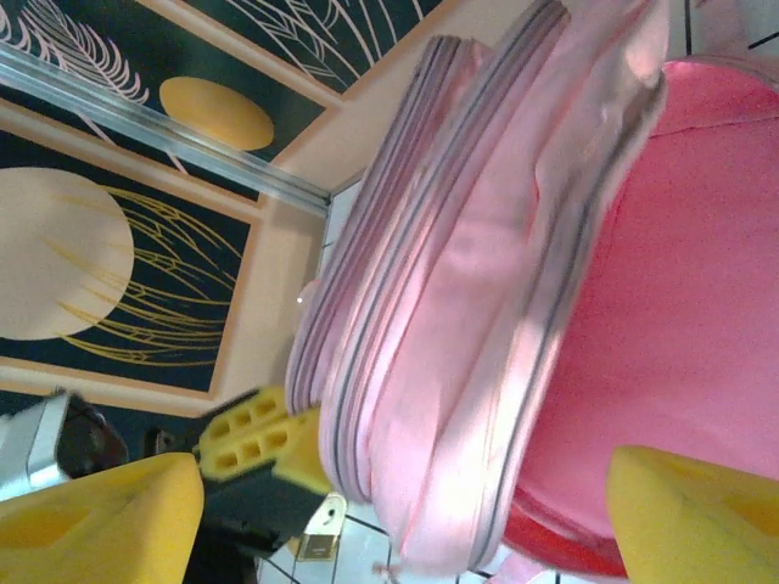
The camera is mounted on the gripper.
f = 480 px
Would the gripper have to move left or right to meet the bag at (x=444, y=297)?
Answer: Right, that's it.
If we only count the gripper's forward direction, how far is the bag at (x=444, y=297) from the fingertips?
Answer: 7.6 centimeters more.
